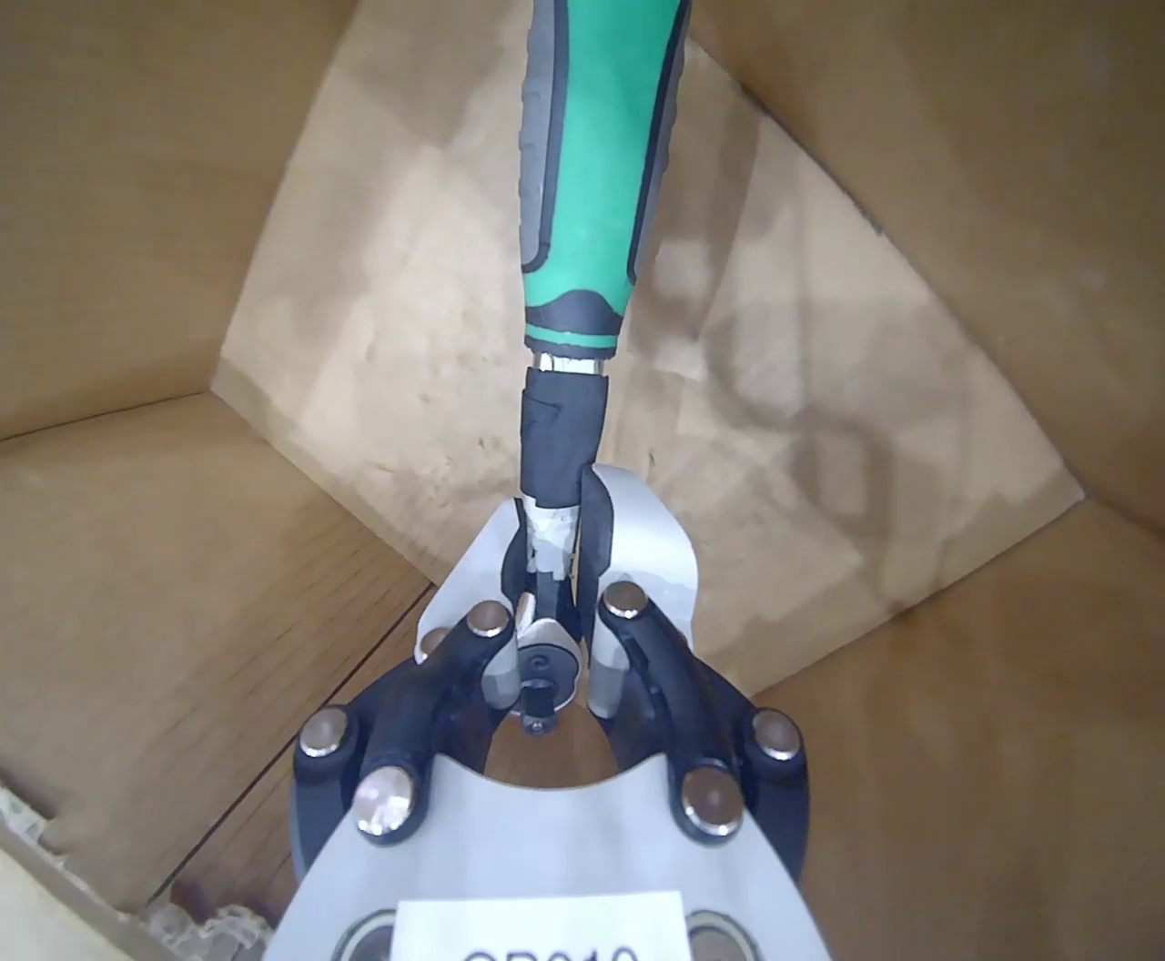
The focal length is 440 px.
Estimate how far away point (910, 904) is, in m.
0.108
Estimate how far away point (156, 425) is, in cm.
17.9
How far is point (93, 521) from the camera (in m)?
0.141
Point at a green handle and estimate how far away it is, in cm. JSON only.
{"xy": [604, 65], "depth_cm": 7.3}
